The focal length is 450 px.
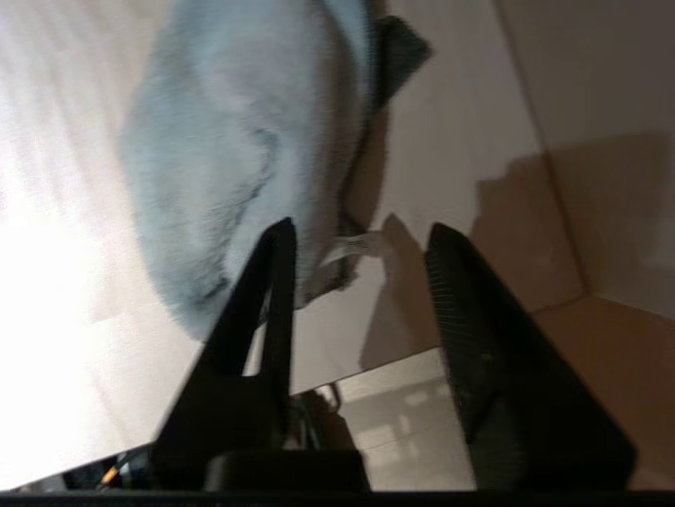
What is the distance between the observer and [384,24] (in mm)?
222

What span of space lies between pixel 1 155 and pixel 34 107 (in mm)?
32

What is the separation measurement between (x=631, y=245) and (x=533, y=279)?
0.06 meters

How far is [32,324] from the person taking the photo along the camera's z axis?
0.786 feet

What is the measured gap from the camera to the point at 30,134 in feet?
0.76

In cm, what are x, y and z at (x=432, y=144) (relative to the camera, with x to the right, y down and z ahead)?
(4.8, -5.5, 23.0)

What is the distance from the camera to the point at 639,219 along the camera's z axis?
0.17 metres

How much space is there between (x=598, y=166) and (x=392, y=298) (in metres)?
0.11

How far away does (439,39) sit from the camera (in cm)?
22.3

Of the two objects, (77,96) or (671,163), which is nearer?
(671,163)

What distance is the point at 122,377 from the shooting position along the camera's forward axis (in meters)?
0.24

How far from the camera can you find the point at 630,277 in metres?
0.19

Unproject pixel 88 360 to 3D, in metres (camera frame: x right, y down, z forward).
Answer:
(-0.135, 0.058, 0.240)

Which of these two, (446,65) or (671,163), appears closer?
(671,163)

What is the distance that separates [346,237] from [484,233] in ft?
0.23

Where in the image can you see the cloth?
(240, 140)

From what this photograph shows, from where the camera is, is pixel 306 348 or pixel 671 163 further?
pixel 306 348

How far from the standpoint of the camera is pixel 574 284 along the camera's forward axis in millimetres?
234
